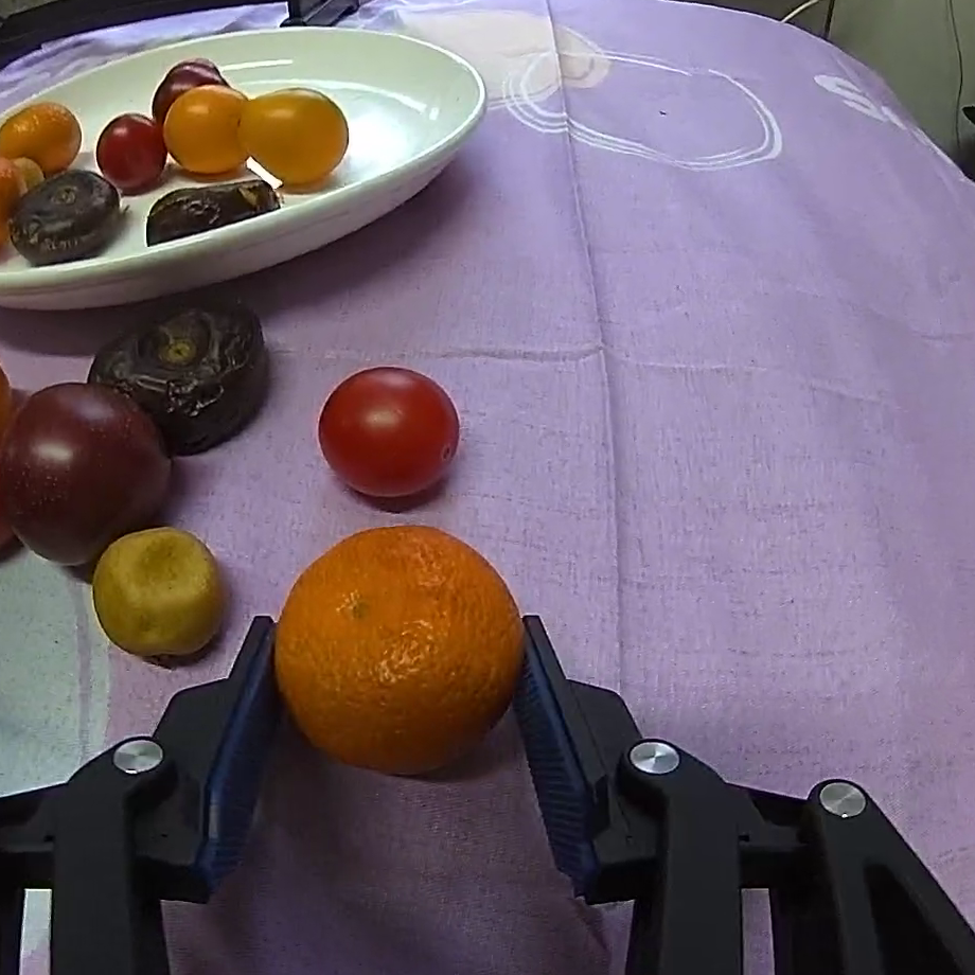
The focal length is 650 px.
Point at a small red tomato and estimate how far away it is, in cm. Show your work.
Position in the image: (386, 423)
Endpoints: (318, 432), (458, 432)
Span in pixels = 458 - 318 = 140 px
Actual span ≈ 3.1 cm
Distance = focal length * actual span / span in pixels = 650 * 3.1 / 140 = 14.4 cm
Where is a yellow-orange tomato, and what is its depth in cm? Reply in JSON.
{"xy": [204, 117], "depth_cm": 21.9}
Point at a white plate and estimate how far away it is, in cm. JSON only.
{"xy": [409, 98], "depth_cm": 26.9}
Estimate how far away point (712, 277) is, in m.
0.20
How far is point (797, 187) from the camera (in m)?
0.23
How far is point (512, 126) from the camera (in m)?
0.26
